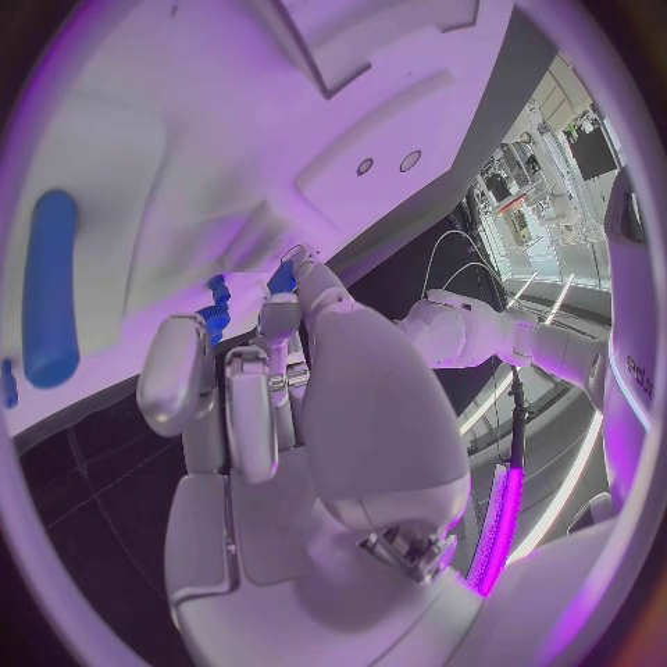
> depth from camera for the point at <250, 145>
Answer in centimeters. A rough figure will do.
6 cm
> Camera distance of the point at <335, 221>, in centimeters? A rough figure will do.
16 cm
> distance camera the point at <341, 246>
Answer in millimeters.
247 mm
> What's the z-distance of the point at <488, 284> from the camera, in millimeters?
500 mm
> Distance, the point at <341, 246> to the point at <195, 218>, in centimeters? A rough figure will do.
20 cm
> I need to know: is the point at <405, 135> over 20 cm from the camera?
nope
